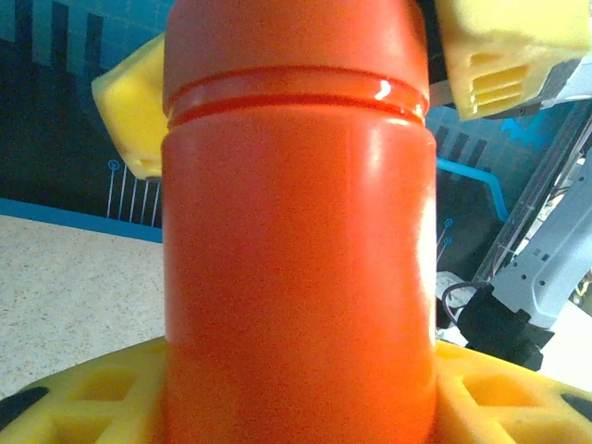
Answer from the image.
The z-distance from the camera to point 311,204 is 0.053 m.
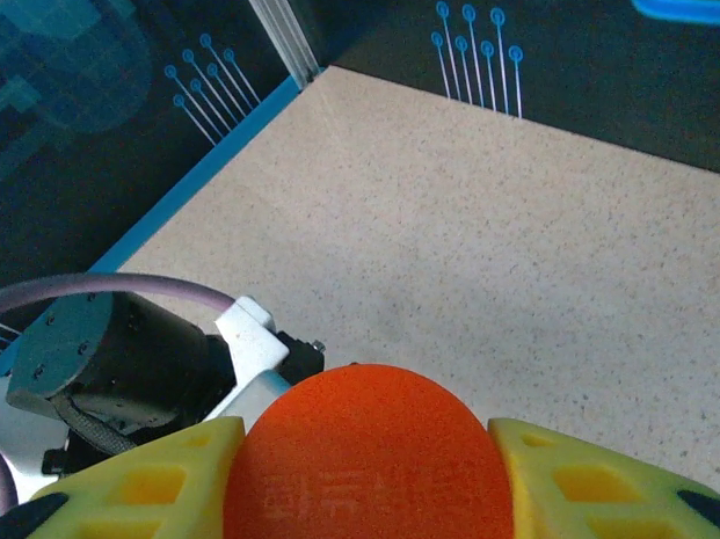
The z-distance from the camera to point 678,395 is 0.341 m.
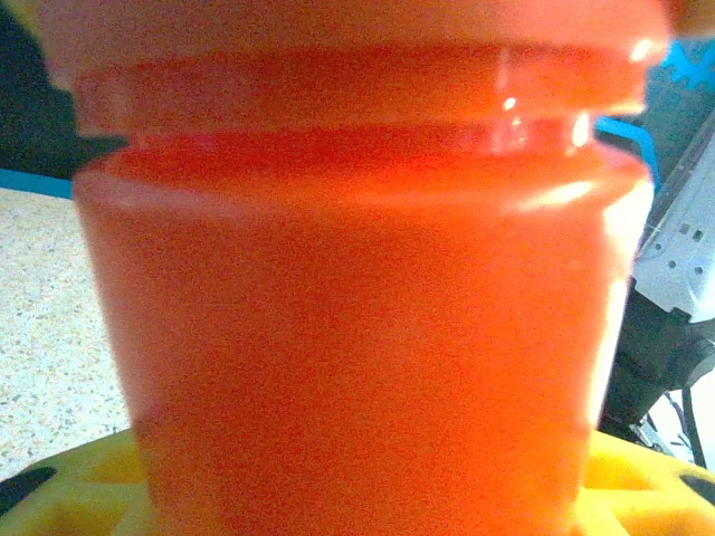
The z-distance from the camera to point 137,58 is 0.047 m.
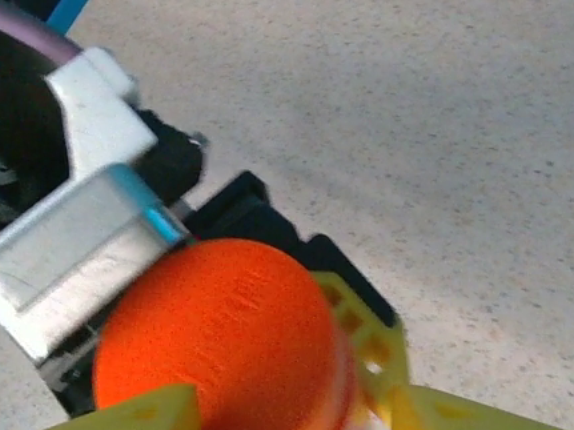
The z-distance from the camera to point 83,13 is 0.676 m.
